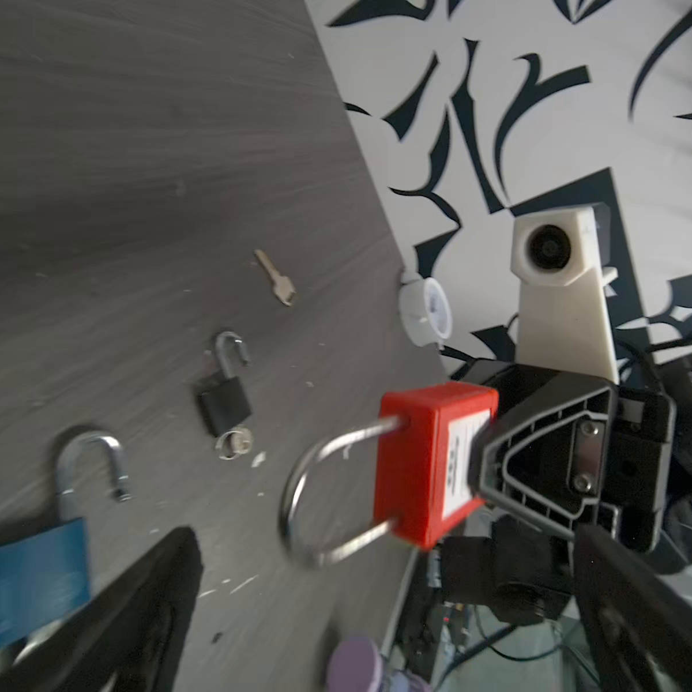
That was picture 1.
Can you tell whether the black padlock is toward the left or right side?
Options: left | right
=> left
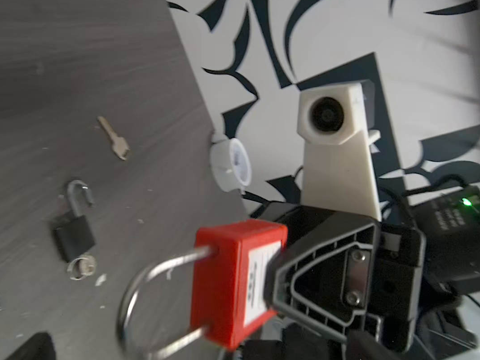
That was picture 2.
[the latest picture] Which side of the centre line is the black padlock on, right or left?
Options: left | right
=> left
